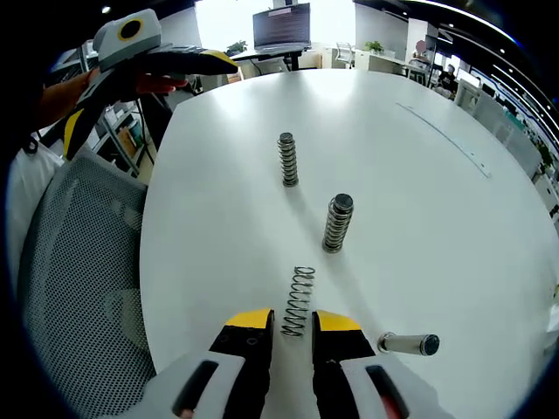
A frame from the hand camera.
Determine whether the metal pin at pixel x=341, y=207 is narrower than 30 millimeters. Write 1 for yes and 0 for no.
1
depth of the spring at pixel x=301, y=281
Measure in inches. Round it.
Roughly 5 inches.
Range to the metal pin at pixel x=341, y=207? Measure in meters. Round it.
0.10 meters.
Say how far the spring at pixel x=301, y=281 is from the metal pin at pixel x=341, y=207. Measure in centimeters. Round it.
I'd say 7 centimeters.
